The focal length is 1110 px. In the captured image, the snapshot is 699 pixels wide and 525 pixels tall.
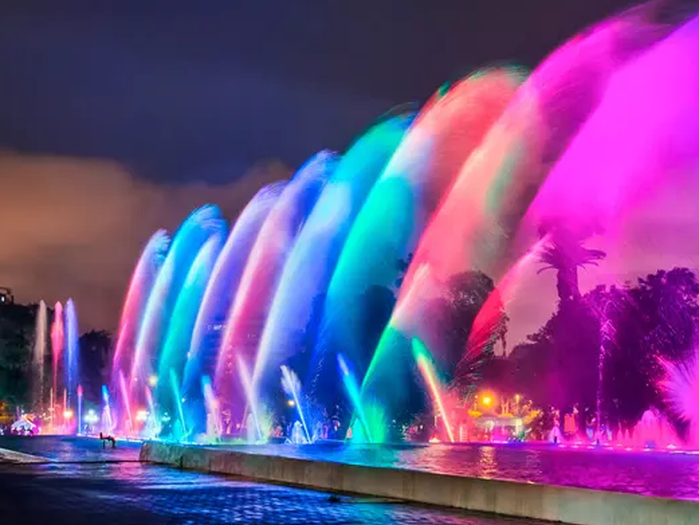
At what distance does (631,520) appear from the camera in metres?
15.5

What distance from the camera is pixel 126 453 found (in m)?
42.3

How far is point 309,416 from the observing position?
214 feet

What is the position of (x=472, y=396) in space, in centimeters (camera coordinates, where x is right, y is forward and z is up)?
(874, 7927, -953)

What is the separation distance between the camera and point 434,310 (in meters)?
67.4

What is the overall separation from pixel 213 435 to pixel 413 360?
12420 mm

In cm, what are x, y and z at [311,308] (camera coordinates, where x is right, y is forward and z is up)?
(-245, 7237, -298)

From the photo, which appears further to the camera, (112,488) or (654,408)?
(654,408)

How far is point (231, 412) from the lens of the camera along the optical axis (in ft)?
237

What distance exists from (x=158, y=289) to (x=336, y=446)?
46.2 ft

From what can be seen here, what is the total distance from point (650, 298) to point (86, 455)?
32971 mm

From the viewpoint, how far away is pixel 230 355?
7732cm

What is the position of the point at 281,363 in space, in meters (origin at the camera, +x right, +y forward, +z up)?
(-4.28, 69.21, -6.29)

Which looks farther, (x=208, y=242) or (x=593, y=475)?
(x=208, y=242)

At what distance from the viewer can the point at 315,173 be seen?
45.9 metres

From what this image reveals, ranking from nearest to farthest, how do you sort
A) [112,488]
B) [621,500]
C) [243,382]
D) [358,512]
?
[621,500] < [358,512] < [112,488] < [243,382]

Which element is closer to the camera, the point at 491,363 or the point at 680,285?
the point at 680,285

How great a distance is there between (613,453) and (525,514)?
2832cm

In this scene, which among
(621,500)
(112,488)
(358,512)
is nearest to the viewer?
(621,500)

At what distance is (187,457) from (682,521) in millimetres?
19553

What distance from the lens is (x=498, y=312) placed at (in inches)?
2856

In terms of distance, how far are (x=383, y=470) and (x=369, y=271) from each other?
4770 centimetres

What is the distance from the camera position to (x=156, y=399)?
240 ft
